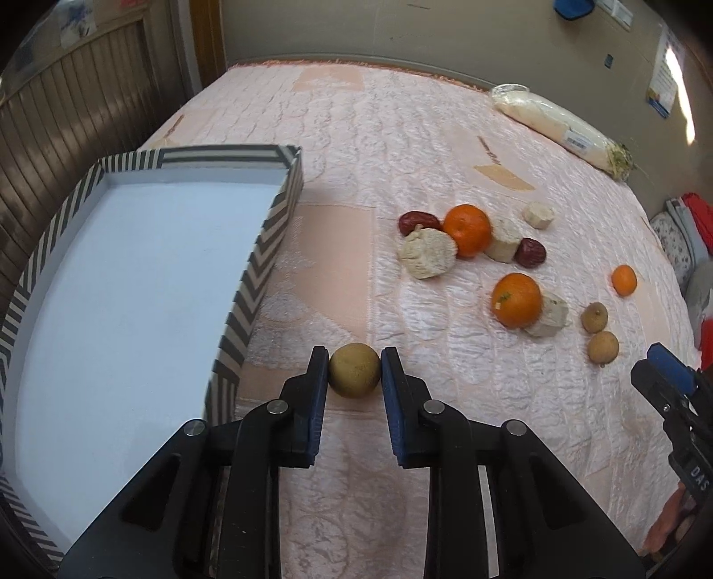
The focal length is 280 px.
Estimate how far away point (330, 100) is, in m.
0.28
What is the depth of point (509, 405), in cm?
12.7
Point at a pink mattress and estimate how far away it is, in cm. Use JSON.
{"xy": [392, 143], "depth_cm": 23.8}
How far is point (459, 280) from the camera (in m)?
0.17
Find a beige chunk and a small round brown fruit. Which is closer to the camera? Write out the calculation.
Beige chunk: pixel (427, 254), depth ~ 15.1 cm
Small round brown fruit: pixel (355, 366), depth ~ 11.0 cm
Compare the depths: 11.0 < 15.1
Closer: small round brown fruit
